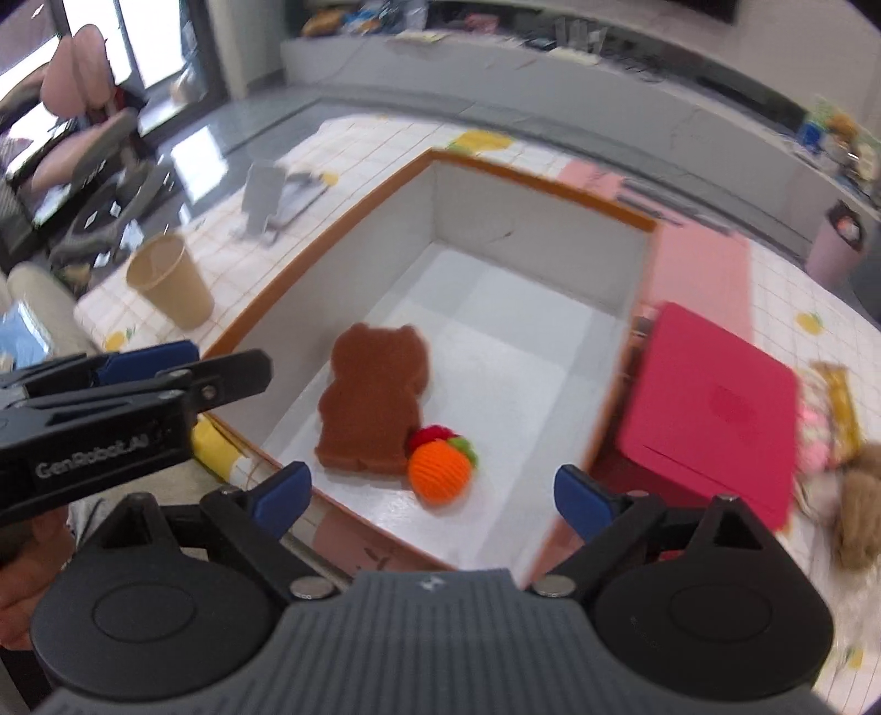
| the orange crochet ball at (439, 470) width across | 0.04 metres |
| the brown bear-shaped sponge at (368, 411)_width | 0.07 metres |
